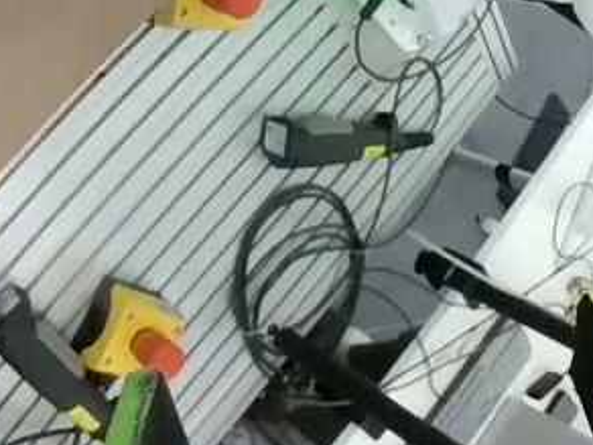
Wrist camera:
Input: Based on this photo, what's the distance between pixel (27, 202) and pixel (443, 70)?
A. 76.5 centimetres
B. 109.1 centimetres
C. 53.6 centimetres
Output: C
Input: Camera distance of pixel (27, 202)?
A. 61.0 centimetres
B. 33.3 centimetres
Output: A
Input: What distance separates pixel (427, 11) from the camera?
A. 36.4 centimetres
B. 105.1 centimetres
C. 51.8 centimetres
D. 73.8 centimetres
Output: D
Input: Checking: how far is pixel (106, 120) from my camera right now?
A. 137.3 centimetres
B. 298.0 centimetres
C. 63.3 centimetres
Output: C
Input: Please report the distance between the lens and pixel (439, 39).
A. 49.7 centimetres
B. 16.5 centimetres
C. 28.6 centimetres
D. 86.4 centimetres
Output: D
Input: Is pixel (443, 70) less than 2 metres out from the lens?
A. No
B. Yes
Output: B
